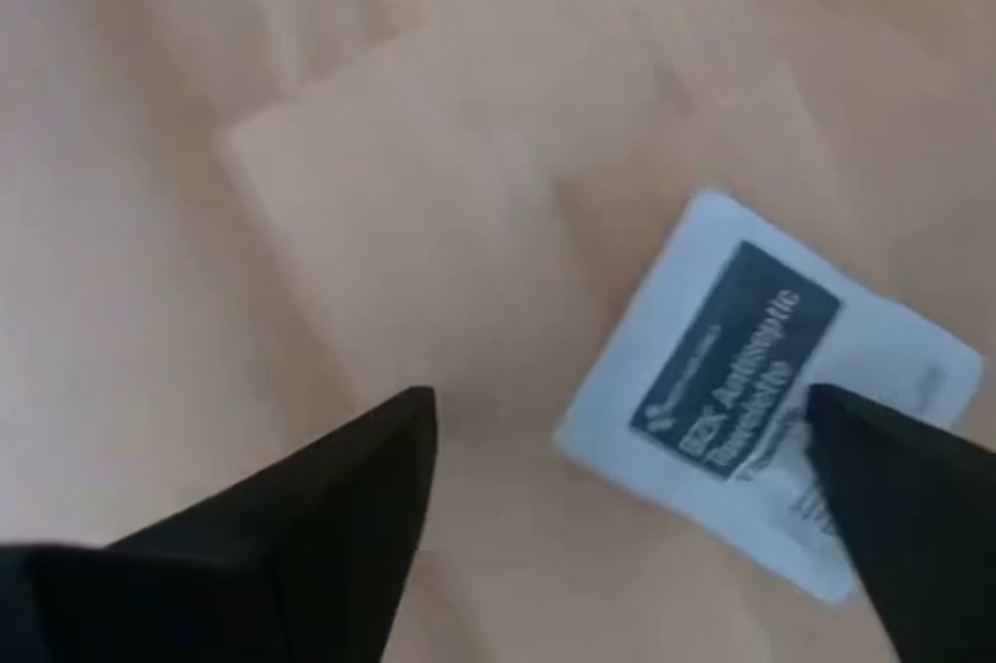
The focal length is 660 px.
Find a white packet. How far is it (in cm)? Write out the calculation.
Pixel: (751, 323)
Edges: (697, 522), (845, 276)
Size in the image = sqrt((845 - 697)**2 + (522 - 276)**2) = 287 px
Real size ~ 4.9 cm
Depth = focal length * real size / size in the image = 660 * 4.9 / 287 = 11.3 cm
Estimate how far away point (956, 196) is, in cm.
10.8
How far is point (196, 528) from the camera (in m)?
0.061
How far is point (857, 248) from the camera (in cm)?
11.0
